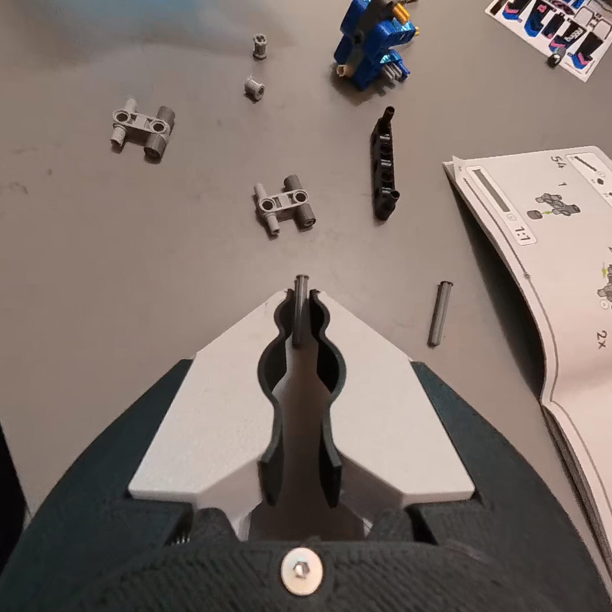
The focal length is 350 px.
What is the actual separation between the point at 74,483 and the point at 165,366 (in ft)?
0.254

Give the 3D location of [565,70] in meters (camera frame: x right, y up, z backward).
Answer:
(0.165, 0.149, -0.237)

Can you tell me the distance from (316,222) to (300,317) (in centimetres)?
4.9

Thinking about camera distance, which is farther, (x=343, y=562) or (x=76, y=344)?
(x=76, y=344)

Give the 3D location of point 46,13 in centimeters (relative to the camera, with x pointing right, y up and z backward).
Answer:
(-12.9, 14.3, -18.2)

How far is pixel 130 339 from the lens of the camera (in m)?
0.139

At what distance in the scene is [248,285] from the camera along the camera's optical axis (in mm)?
155

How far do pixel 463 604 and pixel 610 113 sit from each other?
0.298 meters

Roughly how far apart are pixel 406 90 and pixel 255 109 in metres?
0.089

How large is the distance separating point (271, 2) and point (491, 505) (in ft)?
0.858

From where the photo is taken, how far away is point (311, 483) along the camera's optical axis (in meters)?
0.133

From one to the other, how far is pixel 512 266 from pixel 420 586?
0.152 meters

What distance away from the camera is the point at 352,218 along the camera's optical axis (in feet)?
0.575

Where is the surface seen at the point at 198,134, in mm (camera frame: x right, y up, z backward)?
(-52, 82, -175)

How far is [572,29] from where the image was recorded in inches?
9.88

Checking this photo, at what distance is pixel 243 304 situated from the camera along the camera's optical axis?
15.2 cm

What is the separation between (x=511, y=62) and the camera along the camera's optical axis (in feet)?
0.758

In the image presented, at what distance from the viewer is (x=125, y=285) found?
0.479ft

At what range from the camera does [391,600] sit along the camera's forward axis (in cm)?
4.5
